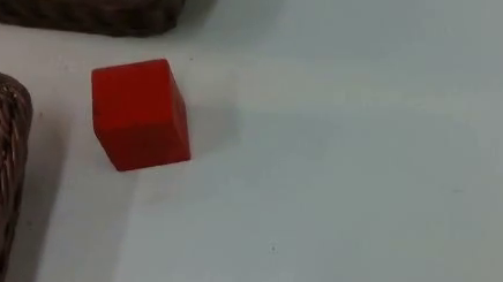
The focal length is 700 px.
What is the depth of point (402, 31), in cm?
51.6
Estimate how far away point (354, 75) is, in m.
0.498
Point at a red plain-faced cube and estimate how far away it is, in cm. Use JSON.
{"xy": [140, 122], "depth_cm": 42.1}
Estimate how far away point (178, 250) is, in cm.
43.3
